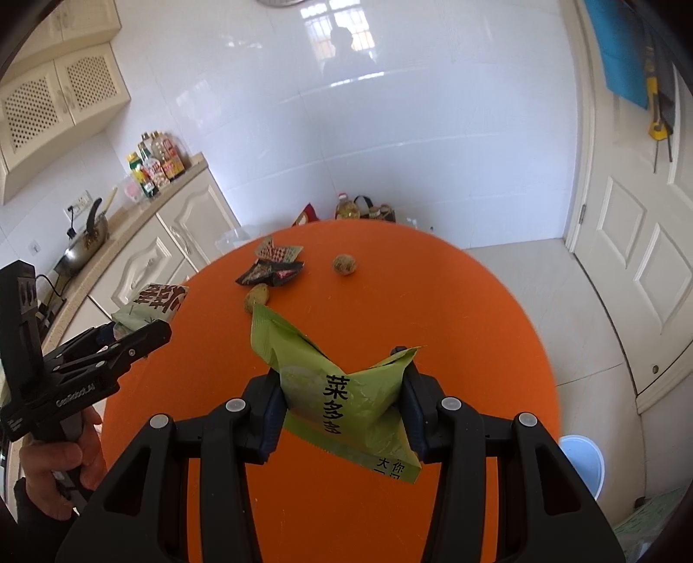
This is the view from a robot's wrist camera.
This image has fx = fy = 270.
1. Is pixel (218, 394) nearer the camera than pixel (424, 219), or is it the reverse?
pixel (218, 394)
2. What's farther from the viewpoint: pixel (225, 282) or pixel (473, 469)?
pixel (225, 282)
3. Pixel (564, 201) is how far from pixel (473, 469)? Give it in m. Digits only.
1.510
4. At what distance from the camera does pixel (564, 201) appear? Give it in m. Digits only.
0.961
